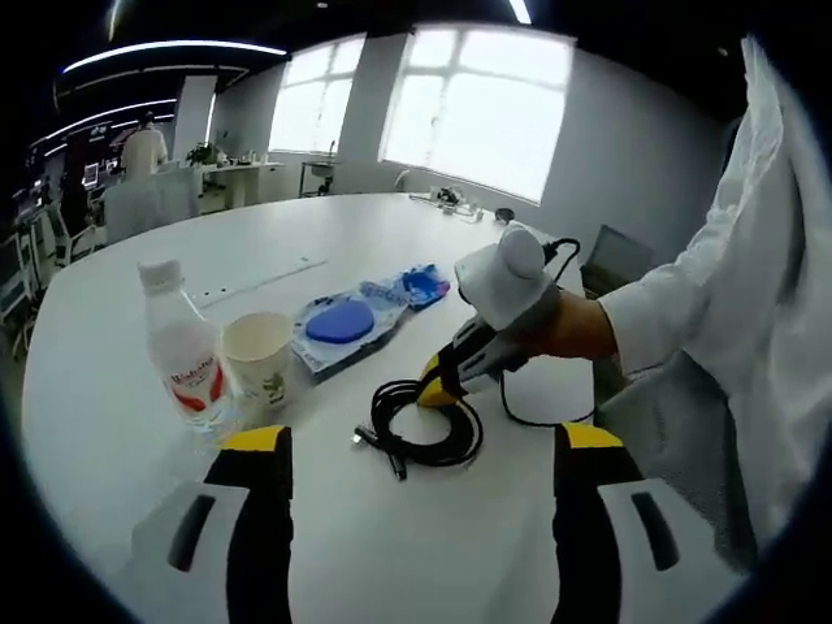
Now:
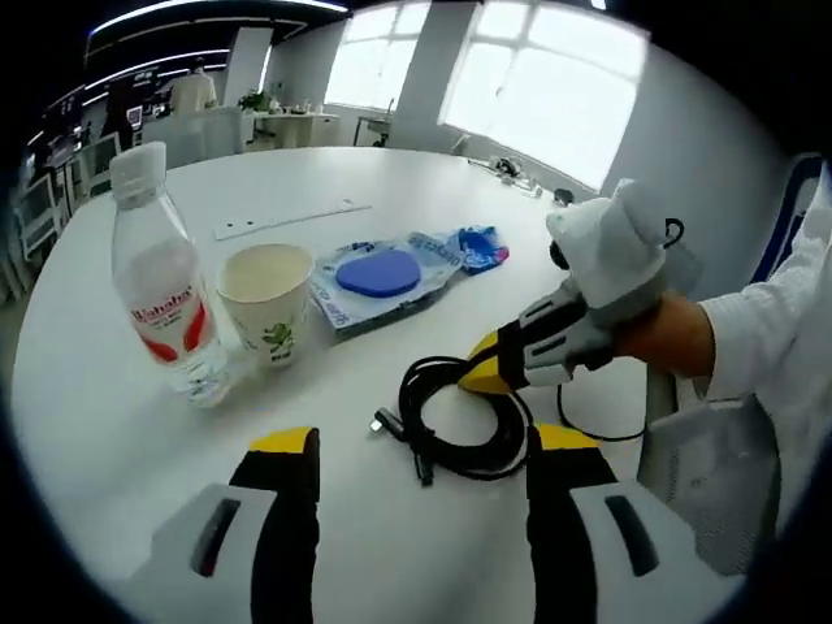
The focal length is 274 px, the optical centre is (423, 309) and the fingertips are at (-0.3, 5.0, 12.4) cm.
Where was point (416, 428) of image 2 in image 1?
[386, 436]
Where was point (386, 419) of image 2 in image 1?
[364, 432]
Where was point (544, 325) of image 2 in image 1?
[470, 344]
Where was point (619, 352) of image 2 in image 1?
[531, 354]
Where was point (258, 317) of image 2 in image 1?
[259, 371]
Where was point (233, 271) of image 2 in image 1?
[232, 337]
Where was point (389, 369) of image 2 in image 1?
[360, 397]
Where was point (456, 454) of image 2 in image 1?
[422, 451]
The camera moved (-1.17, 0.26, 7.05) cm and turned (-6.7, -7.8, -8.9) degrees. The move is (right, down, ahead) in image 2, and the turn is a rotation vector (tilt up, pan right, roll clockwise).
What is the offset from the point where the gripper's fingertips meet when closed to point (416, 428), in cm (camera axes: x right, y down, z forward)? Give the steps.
Match in image 1: (386, 436)
Lens distortion: too large to triangulate
Estimated depth ≈ 17.6 cm
Right of the camera ≈ -0.5 cm
Down from the camera ≈ 8.2 cm
Offset = (right, down, depth) - fingertips = (-0.5, 8.2, 17.6) - (-0.3, 5.0, 12.4) = (-0.2, 3.2, 5.2) cm
Would closing now pinch that exact spot? no
